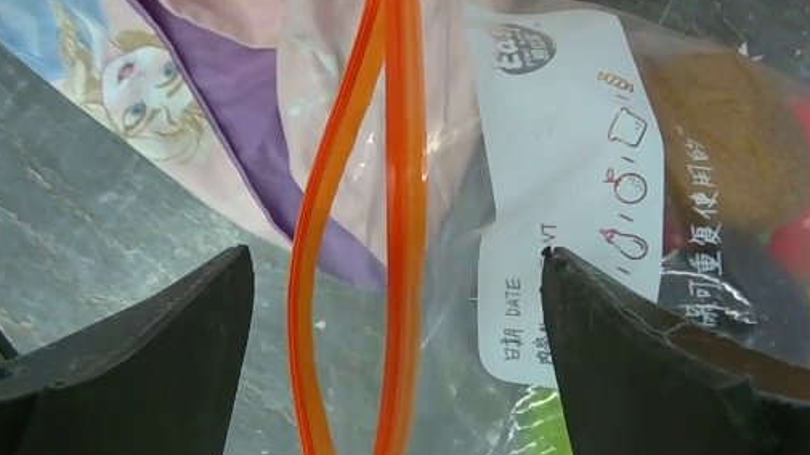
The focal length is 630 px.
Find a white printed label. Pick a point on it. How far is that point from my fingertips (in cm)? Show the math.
Where the fingertips would meet: at (394, 255), depth ~ 14.9 cm
White printed label: at (568, 122), depth ~ 18.1 cm
Forward = object depth - fingertip depth = 18.1 - 14.9 = 3.2 cm
Right of the fingertips ~ 5.0 cm
Down from the fingertips ~ -3.5 cm
Total distance = sqrt(forward**2 + right**2 + down**2) = sqrt(3.2**2 + 5.0**2 + (-3.5)**2) = 6.9 cm
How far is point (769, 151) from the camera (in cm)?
19.0
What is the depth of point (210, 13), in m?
0.311
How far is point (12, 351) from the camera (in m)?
0.313
